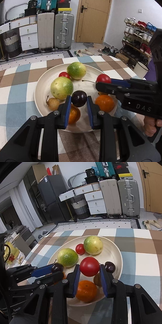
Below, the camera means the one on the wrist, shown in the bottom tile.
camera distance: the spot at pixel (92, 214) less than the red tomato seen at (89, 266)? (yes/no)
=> No
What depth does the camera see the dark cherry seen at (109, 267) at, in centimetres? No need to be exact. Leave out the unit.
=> 15
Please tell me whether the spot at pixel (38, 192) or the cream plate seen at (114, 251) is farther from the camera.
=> spot at pixel (38, 192)
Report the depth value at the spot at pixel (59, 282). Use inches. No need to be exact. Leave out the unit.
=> 3
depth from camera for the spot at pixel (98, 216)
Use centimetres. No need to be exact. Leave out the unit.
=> 184
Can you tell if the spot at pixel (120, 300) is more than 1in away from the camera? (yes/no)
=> Yes
